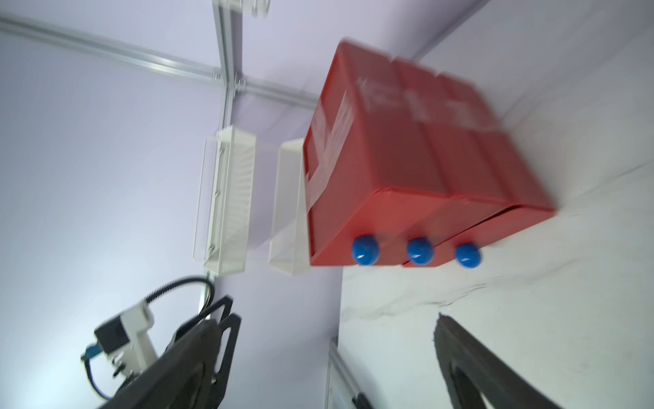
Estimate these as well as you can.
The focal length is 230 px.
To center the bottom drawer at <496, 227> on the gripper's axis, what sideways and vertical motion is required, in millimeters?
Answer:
In the gripper's frame, pointing the fingers straight at the bottom drawer at <496, 227> calls for a shift of 197 mm right and 55 mm down.
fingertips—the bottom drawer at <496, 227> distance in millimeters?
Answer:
The fingertips are 260 mm from the bottom drawer at <496, 227>.
